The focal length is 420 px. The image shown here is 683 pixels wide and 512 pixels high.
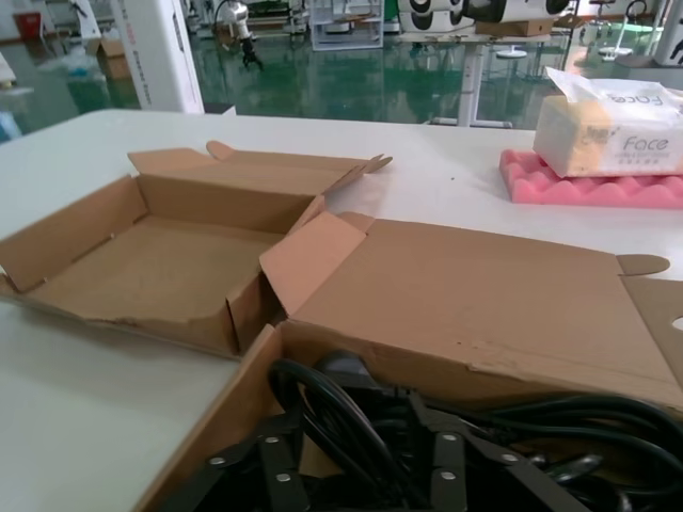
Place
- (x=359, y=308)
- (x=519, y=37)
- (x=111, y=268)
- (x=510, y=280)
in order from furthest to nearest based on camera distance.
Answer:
(x=519, y=37), (x=111, y=268), (x=510, y=280), (x=359, y=308)

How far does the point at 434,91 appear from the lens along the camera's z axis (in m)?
3.905

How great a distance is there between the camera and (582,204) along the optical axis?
0.467 metres

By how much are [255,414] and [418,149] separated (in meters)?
0.488

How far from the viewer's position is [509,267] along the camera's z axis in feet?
1.173

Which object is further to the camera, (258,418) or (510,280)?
(510,280)

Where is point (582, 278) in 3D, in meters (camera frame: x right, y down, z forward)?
(0.197, 0.017, 0.342)

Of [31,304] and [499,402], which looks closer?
[499,402]

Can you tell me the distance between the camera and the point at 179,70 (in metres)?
2.120

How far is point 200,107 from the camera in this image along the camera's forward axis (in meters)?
2.313

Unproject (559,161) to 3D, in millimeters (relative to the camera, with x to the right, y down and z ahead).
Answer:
(244, -109, 468)

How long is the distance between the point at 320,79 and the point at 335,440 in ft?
15.520

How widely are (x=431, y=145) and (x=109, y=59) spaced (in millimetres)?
5045

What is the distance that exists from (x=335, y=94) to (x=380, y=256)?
12.900ft

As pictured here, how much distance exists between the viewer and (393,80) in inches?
170.73

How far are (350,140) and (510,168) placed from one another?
27.9 cm

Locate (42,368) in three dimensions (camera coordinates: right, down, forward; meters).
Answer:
(-0.235, 0.086, 0.323)

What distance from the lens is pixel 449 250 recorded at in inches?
15.32

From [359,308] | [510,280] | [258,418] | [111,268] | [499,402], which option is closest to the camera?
[499,402]

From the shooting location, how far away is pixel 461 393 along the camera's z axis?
25.0 cm

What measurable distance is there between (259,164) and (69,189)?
0.275m

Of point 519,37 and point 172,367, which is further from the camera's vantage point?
point 519,37

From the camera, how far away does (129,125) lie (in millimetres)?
844
